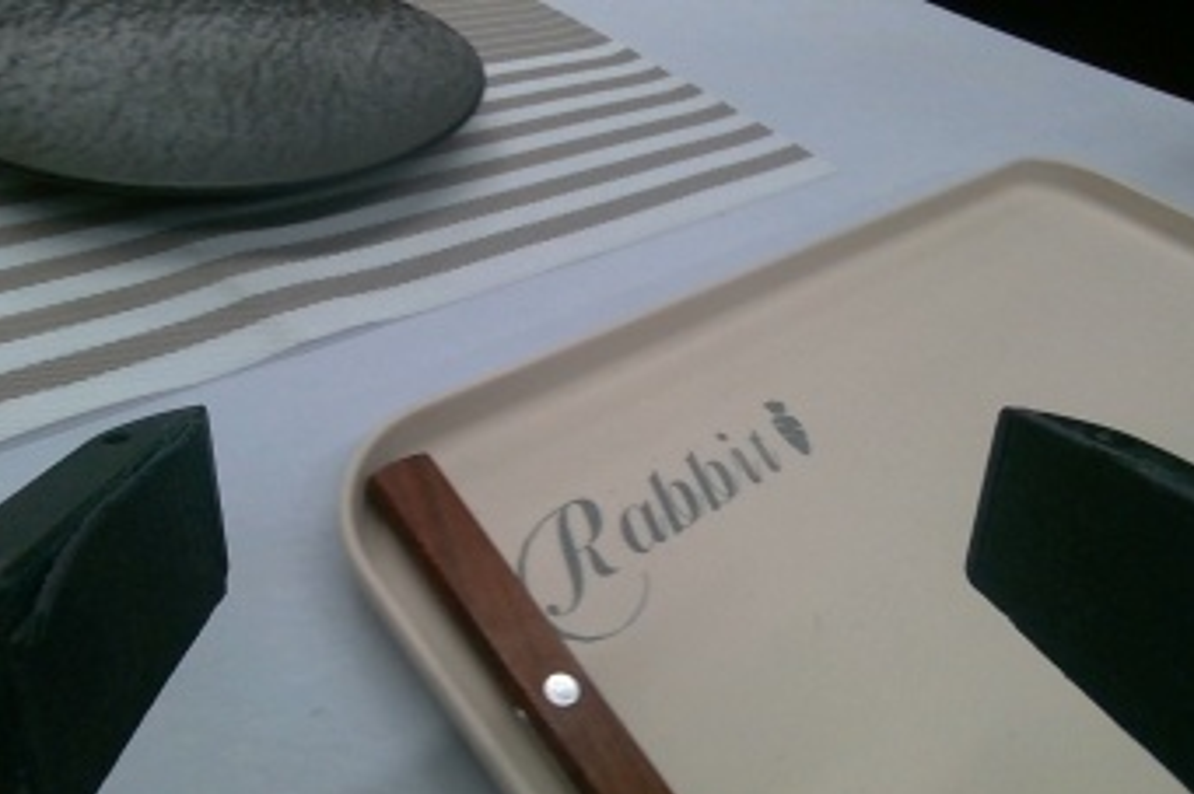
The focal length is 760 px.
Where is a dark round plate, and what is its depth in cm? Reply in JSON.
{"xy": [197, 96], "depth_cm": 28.8}
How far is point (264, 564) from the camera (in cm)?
16.1
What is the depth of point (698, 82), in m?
0.392
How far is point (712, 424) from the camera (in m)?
0.206
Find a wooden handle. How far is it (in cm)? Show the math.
Position in the image: (547, 687)
Opposite edges: (501, 681), (557, 640)
Size in the image = √((557 - 501)² + (681 - 640)²) = 69 px
Actual size ≈ 1.3 cm
Depth = focal length · actual size / size in the image = 760 · 1.3 / 69 = 14.3 cm
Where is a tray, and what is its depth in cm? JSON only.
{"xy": [712, 470], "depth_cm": 19.5}
